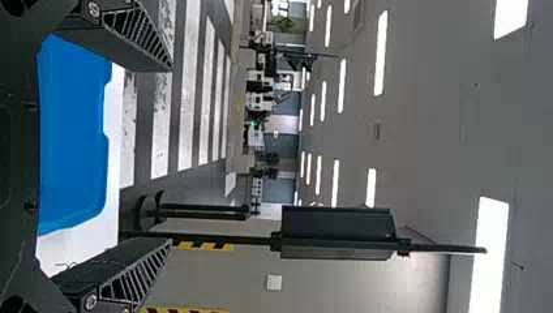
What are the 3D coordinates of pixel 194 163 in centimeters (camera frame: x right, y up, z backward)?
(-115.7, -11.6, -398.9)

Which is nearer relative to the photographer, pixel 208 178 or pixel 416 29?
pixel 416 29

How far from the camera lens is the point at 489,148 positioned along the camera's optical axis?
2090 mm

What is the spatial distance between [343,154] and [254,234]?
3930 millimetres

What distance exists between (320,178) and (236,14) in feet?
15.475

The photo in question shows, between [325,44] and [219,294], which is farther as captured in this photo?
[325,44]

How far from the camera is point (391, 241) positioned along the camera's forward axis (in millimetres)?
1706

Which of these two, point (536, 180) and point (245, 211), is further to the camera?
point (245, 211)

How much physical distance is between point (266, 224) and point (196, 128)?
1.798 meters

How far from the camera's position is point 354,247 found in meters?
1.682

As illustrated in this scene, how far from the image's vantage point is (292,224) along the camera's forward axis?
173.2 cm

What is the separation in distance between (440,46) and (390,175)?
1697 millimetres

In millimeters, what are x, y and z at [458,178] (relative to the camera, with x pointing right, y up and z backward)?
(1567, -195, -2417)

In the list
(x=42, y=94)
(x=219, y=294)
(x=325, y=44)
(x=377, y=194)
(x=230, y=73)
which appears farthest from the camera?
(x=325, y=44)

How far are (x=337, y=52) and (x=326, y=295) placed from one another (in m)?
6.279

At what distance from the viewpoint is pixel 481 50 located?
224.8 centimetres

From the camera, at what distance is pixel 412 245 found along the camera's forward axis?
66.46 inches

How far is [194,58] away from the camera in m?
3.657

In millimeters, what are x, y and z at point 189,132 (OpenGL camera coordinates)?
(-1128, 300, -3654)

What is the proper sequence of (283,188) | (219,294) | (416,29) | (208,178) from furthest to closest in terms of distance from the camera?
(283,188)
(208,178)
(416,29)
(219,294)

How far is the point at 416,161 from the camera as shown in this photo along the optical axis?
314.6 cm

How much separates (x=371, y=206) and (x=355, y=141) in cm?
148.4

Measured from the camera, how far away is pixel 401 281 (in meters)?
2.471
